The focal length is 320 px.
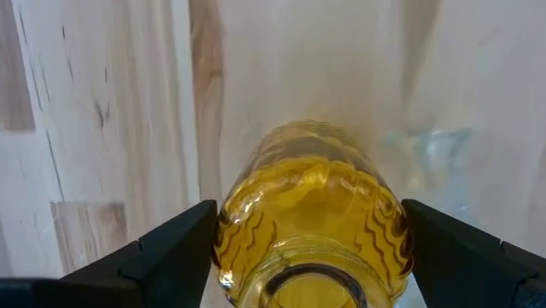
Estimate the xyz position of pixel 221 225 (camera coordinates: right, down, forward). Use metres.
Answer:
(-0.015, 0.021, 0.096)

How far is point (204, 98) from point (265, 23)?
0.05 metres

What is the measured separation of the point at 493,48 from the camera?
14.9 centimetres

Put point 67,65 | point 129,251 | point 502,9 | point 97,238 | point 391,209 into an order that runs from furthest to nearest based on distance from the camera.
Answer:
point 97,238
point 67,65
point 502,9
point 391,209
point 129,251

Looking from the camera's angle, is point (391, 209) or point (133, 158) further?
point (133, 158)

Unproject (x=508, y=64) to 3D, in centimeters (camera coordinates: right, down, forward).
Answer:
(11.3, -4.3, 15.1)

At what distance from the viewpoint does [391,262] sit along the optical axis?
0.09m

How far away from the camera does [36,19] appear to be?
16.2cm

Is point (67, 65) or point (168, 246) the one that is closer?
point (168, 246)

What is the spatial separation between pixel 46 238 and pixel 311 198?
0.18 m

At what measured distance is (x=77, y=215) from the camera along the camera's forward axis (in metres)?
0.19

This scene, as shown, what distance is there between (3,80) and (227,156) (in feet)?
0.40

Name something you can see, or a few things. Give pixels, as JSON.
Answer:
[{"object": "clear vase", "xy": [432, 152]}]

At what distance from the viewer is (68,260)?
197mm

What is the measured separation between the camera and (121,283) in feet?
0.19

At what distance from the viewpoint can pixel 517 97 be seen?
154 mm

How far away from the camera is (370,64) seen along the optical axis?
156 mm
